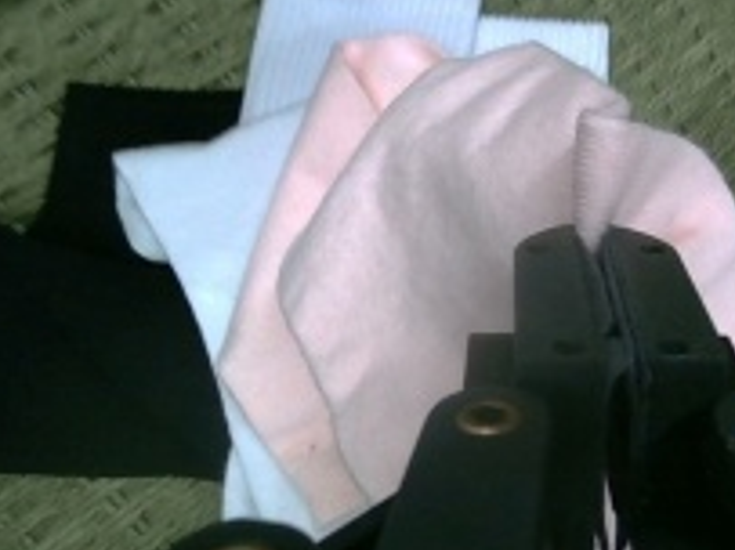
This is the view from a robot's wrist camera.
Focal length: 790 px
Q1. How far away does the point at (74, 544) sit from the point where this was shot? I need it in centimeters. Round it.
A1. around 26cm

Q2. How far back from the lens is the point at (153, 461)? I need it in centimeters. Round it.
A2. around 26cm

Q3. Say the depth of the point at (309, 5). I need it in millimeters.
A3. around 261mm

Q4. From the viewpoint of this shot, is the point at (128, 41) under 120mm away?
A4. no

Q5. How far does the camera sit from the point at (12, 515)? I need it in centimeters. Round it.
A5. around 26cm

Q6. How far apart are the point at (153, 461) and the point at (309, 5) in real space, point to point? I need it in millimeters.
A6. around 152mm

